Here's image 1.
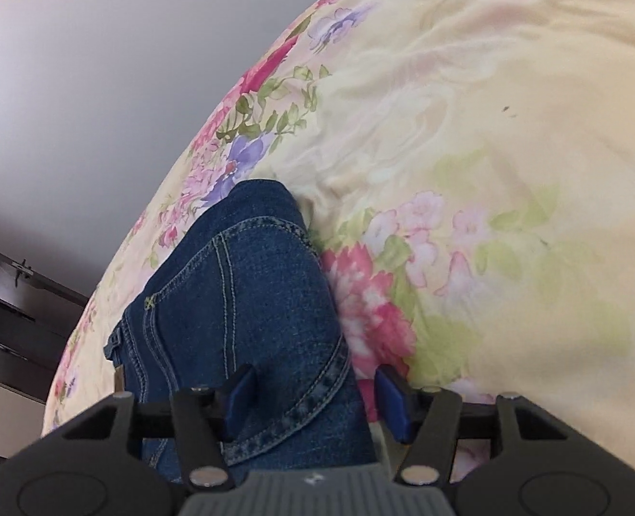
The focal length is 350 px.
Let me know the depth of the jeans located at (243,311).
Approx. 17.2 centimetres
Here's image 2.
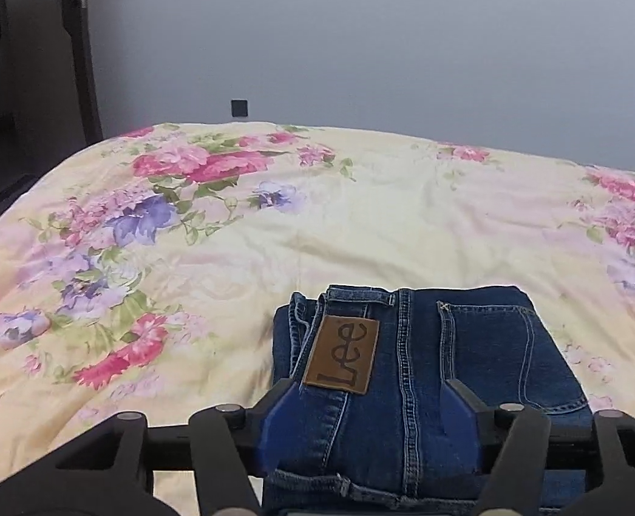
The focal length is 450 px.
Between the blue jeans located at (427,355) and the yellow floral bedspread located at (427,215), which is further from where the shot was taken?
The yellow floral bedspread
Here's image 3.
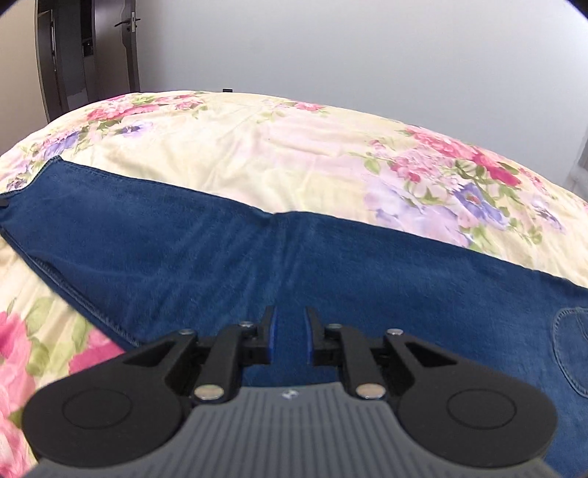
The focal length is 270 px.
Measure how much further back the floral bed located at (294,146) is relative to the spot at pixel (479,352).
Approx. 24.0 centimetres
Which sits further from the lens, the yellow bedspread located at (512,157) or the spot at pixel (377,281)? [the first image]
The spot at pixel (377,281)
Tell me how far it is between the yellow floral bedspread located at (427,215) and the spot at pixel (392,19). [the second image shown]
Approx. 141.0 centimetres
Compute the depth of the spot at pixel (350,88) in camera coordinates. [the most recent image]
Approx. 145.3 centimetres
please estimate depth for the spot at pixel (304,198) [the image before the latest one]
Approx. 64.9 centimetres
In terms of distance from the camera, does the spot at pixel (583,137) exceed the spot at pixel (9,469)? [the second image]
Yes
